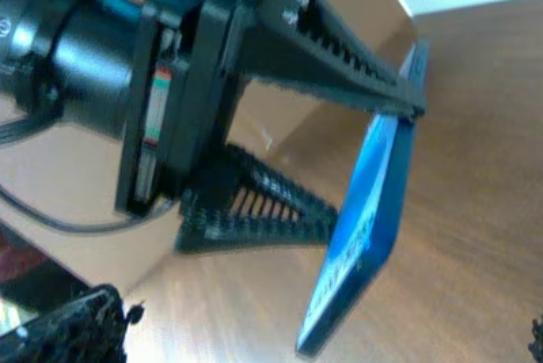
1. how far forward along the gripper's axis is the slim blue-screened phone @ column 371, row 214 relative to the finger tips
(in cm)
roughly 4 cm
